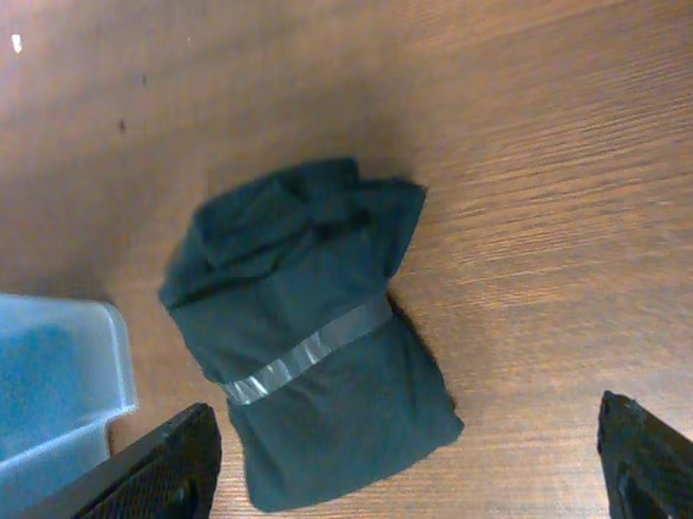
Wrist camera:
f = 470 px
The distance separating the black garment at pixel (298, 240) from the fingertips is fourteen centimetres.
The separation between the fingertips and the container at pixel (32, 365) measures twenty-four centimetres.
